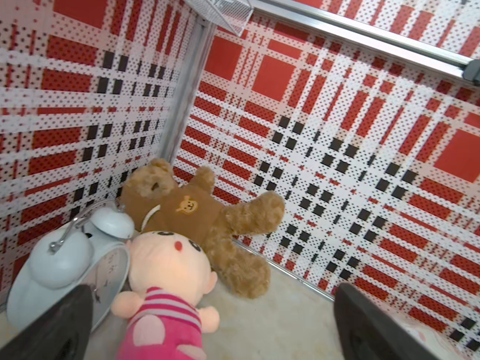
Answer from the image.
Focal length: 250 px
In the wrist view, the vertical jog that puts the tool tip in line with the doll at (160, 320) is 16.6 centimetres down.
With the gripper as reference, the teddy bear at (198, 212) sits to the left.
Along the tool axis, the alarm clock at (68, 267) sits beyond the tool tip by 8.9 centimetres.
